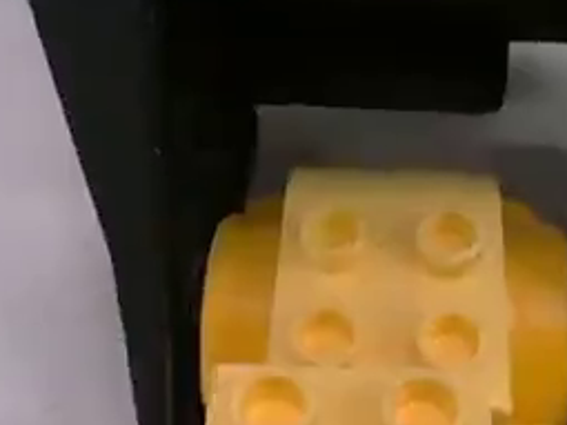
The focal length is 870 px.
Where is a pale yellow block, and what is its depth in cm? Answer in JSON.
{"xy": [392, 274], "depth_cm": 11.8}
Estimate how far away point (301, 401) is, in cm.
9.7
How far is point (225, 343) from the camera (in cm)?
12.5
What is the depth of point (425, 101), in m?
0.166
